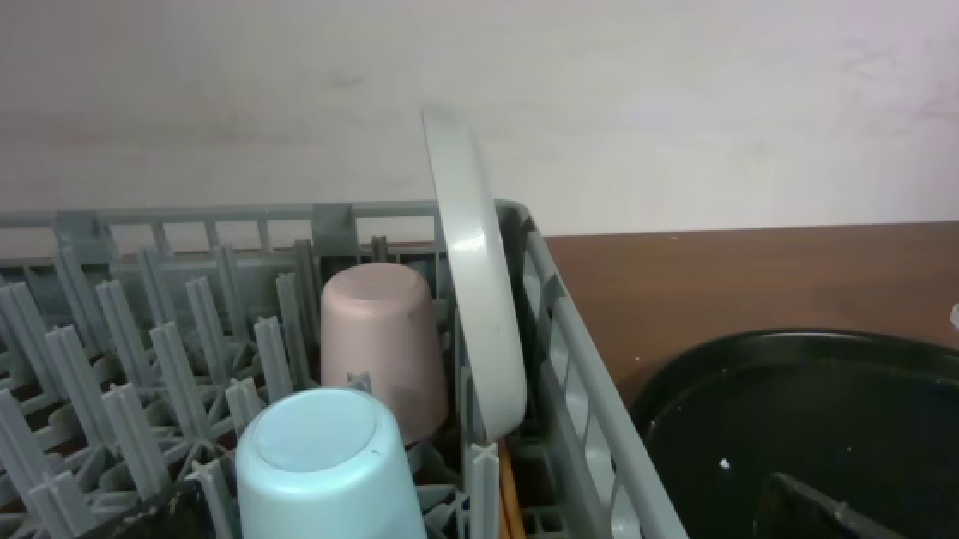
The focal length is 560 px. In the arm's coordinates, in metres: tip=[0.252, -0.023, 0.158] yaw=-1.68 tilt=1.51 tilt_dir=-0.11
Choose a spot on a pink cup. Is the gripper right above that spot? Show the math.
Pink cup: at (378, 332)
Going straight down, the gripper lands: below the picture
Error right in the picture ≈ -0.053 m
Error up in the picture ≈ 0.172 m
Picture right, in the arm's axes = (cos(yaw), sin(yaw)) = (cos(-1.68), sin(-1.68)) = (-0.109, -0.994)
Picture up, in the arm's axes = (-sin(yaw), cos(yaw)) = (0.994, -0.109)
Move = error right × picture right + error up × picture up = -0.053 × (-0.109, -0.994) + 0.172 × (0.994, -0.109) = (0.177, 0.034) m
Target = tip + move = (0.252, -0.023) + (0.177, 0.034) = (0.429, 0.011) m
Distance to move = √(0.177² + 0.034²) = 0.180 m
Lined up (within 0.02 m)? 0.180 ≥ 0.02, so no
